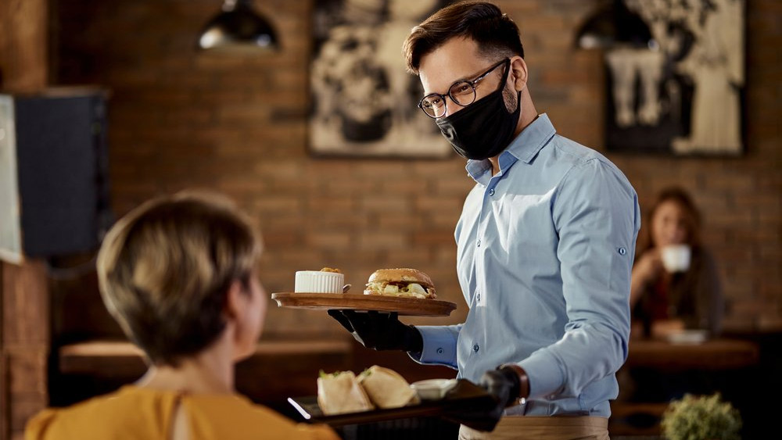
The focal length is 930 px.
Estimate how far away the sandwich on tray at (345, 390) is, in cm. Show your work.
Endpoints: (318, 404), (372, 404)
Physical size ≈ 9.8 cm
Size in pixels = 372 − 318 = 54 px
Depth = focal length × physical size ÷ size in pixels = 930 × 9.8 ÷ 54 = 168.8 cm
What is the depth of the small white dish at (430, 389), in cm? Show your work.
Endpoints: (410, 386), (457, 382)
Physical size ≈ 8.2 cm
Size in pixels = √((457 − 410)² + (386 − 382)²) = 47 px
Depth = focal length × physical size ÷ size in pixels = 930 × 8.2 ÷ 47 = 162.3 cm
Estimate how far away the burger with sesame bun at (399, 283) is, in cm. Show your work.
Endpoints: (364, 285), (435, 290)
Physical size ≈ 17.6 cm
Size in pixels = √((435 − 364)² + (290 − 285)²) = 71 px
Depth = focal length × physical size ÷ size in pixels = 930 × 17.6 ÷ 71 = 230.5 cm
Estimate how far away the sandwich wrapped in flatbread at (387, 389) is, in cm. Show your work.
Endpoints: (357, 376), (417, 401)
Physical size ≈ 11.7 cm
Size in pixels = √((417 − 357)² + (401 − 376)²) = 65 px
Depth = focal length × physical size ÷ size in pixels = 930 × 11.7 ÷ 65 = 167.4 cm
